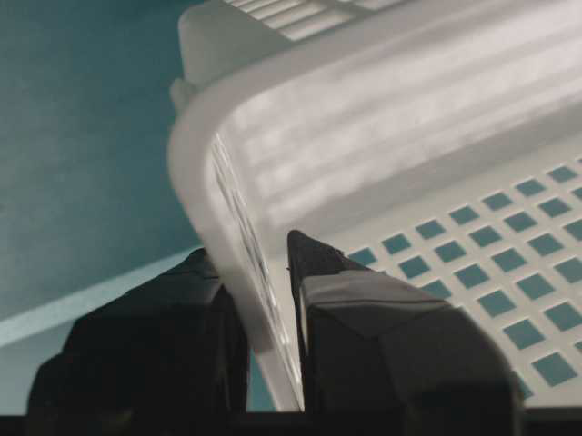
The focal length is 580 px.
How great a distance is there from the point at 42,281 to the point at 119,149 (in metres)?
0.072

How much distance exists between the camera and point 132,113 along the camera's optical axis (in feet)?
0.794

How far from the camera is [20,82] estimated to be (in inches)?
8.91

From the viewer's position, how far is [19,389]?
283 mm

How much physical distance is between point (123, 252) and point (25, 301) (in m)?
0.050

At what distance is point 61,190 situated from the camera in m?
0.248

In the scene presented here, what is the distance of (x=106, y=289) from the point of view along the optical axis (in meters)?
0.273

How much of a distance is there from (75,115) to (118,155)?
0.078 feet

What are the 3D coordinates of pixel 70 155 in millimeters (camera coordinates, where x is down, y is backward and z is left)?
(-25, -242, 88)

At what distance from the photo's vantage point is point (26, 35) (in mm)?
220

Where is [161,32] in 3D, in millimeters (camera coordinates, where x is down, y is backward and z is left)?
(-73, -232, 48)

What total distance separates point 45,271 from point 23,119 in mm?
70

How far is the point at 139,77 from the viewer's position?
237 mm

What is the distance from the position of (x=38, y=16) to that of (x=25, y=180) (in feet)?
0.220

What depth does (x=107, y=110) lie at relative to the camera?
0.783ft

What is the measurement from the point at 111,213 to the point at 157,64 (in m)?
0.069

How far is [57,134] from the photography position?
0.238 m

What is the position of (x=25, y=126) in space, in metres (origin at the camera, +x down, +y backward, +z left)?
(-0.036, -0.233, 0.103)

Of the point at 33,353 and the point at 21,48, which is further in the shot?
the point at 33,353
